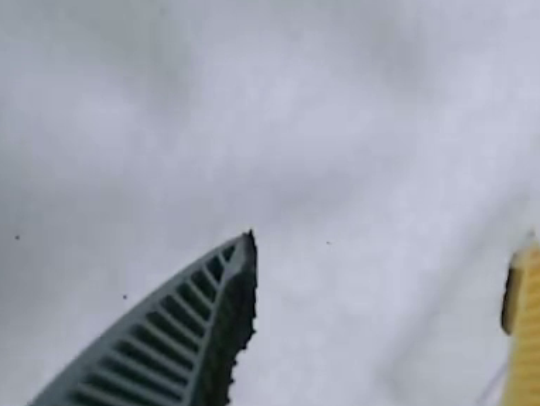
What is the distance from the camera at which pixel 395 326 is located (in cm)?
16.7

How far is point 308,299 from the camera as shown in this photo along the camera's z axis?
0.17m

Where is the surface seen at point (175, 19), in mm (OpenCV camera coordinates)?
(-20, -39, 134)

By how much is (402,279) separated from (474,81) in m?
0.05

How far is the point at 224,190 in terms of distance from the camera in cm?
14.9

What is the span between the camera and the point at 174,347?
9.7 centimetres

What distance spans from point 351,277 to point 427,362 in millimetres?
31

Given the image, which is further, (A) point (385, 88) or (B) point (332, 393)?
(B) point (332, 393)

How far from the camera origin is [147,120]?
0.14 metres

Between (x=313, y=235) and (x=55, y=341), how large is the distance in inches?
2.77

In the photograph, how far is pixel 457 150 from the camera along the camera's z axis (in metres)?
0.15

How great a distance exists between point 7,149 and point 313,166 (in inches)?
2.69

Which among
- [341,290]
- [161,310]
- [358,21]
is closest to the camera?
[161,310]

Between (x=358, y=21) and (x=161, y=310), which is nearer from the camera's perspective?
(x=161, y=310)

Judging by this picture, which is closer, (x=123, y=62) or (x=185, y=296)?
(x=185, y=296)

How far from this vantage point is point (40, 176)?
0.15m

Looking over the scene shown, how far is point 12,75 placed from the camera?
13.9 centimetres

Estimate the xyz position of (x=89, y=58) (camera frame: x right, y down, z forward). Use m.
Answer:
(-0.039, -0.031, 0.137)

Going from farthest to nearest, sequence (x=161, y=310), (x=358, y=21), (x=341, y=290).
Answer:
1. (x=341, y=290)
2. (x=358, y=21)
3. (x=161, y=310)

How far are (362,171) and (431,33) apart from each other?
0.04 meters

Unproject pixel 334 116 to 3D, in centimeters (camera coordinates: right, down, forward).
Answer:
(1.4, -1.9, 14.2)

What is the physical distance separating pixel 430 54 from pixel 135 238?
0.265ft

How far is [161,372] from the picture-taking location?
0.09 m
